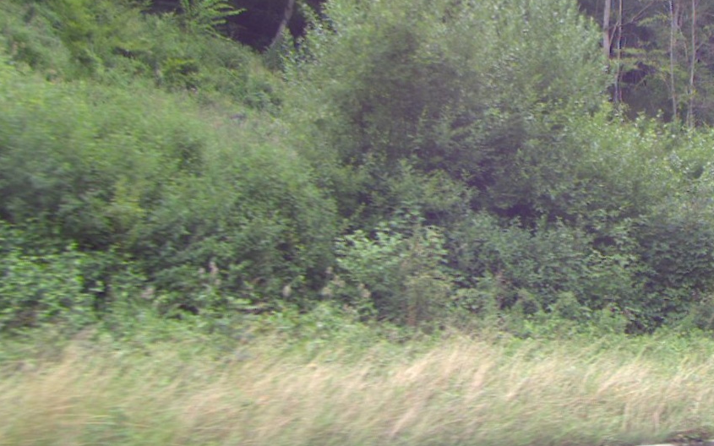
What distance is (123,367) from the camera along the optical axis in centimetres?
786

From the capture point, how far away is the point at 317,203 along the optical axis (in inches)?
498

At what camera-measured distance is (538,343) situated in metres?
11.1

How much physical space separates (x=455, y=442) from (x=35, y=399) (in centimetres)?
336

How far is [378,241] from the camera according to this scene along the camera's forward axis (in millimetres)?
13672

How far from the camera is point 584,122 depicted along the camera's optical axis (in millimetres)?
15274

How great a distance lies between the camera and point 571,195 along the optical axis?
15.7 m

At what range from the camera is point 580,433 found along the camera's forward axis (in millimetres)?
7739

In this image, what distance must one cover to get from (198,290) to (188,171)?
10.1 ft

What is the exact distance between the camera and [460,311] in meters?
12.2

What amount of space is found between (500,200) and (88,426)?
391 inches

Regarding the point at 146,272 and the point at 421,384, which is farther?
the point at 146,272

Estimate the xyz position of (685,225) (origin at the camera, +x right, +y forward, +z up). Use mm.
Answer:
(6030, 14686, -5)

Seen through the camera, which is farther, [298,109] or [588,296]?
[298,109]

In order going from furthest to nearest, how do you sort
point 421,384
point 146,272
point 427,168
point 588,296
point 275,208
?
point 427,168 → point 588,296 → point 275,208 → point 146,272 → point 421,384

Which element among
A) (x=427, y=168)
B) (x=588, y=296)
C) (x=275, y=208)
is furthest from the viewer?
(x=427, y=168)

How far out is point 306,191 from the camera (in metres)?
12.3

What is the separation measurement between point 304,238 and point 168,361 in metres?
4.51

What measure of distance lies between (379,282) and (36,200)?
14.7 ft

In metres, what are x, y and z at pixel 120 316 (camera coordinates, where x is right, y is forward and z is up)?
(-2.59, 9.69, -1.01)

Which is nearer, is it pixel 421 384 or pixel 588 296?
pixel 421 384

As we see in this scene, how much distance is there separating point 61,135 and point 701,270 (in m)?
10.9

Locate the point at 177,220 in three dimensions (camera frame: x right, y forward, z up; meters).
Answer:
(-2.17, 10.70, 0.01)
